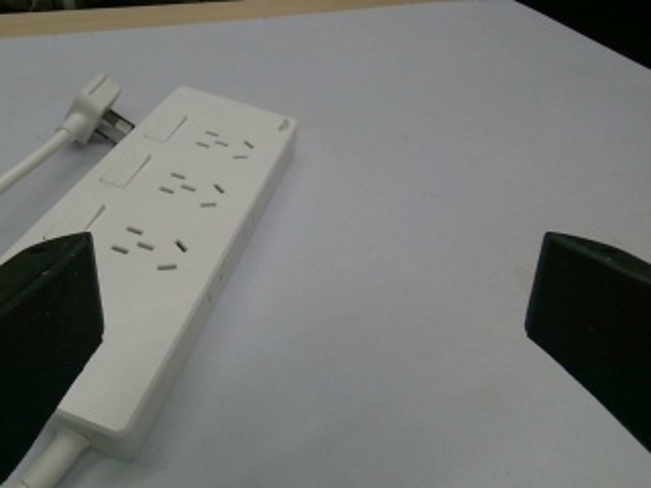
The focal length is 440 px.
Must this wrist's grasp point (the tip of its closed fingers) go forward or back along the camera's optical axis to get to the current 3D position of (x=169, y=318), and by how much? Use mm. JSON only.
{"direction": "forward", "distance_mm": 58}

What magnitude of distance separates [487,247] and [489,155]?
101 millimetres

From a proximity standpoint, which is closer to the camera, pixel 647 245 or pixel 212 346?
pixel 212 346

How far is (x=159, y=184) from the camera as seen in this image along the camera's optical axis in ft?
0.718

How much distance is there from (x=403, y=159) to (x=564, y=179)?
125 millimetres

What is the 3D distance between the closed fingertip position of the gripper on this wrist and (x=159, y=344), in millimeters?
88

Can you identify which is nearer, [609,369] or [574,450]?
[609,369]

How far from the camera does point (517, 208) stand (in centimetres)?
30.7

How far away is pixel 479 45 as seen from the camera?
0.495 metres

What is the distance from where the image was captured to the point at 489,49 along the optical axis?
49.1 cm

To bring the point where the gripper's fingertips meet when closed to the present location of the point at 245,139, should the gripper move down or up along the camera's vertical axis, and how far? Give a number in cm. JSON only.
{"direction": "up", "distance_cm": 6.4}

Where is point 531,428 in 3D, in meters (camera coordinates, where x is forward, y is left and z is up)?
(0.202, -0.090, -0.081)

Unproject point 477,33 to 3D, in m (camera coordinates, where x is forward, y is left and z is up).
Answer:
(0.520, -0.172, 0.241)

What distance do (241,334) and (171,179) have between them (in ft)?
0.289

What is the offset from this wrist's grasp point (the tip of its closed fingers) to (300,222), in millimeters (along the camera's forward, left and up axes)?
(143, 15, 14)

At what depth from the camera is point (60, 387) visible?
72 millimetres

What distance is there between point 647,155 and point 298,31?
32.8 centimetres

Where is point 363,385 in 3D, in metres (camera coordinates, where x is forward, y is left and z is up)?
(0.196, -0.016, -0.062)

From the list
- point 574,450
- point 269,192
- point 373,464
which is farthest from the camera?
point 269,192

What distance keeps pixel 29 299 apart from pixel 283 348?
0.143 meters

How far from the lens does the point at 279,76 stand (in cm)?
36.1

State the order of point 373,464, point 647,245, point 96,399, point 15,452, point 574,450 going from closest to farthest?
point 15,452 → point 96,399 → point 373,464 → point 574,450 → point 647,245

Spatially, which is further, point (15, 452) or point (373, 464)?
point (373, 464)

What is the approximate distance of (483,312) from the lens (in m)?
0.240

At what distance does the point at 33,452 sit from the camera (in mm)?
149

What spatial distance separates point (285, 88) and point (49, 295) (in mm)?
311

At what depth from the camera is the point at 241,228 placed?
21.2 centimetres
